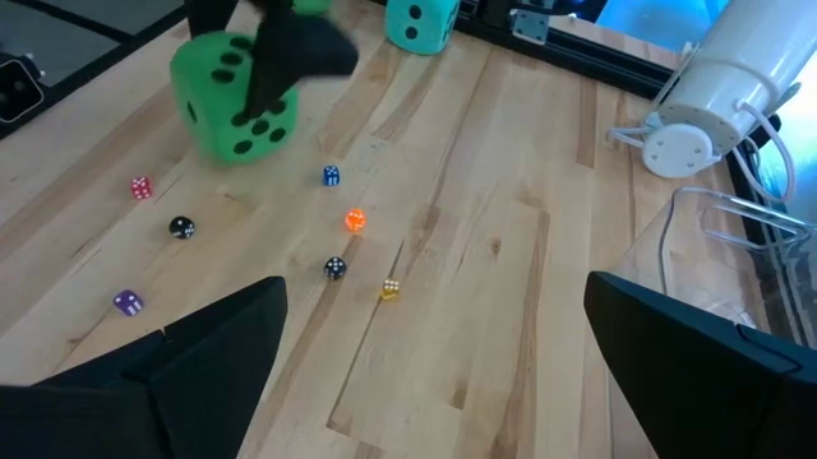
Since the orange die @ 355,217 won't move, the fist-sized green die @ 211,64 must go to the right in the image to meet it.
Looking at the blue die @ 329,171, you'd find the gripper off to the right in this shot.
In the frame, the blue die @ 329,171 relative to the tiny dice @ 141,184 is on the right.
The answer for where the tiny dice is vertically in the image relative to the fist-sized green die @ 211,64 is down.
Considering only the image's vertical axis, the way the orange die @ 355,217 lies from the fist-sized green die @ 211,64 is down.
